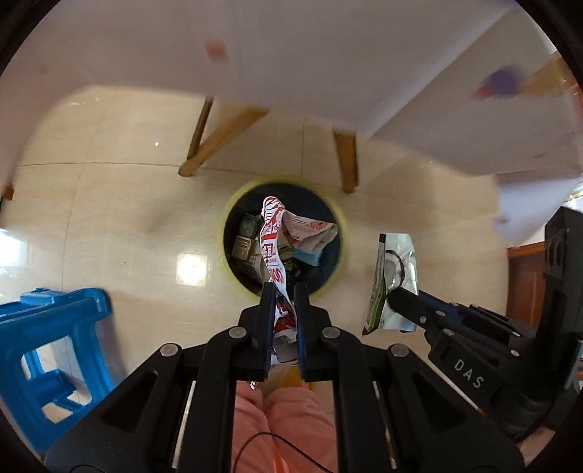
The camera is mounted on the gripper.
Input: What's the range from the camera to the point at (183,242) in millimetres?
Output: 598
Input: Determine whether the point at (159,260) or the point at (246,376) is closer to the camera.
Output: point at (246,376)
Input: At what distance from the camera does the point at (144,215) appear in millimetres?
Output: 580
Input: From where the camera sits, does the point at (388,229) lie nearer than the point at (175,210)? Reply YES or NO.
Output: NO
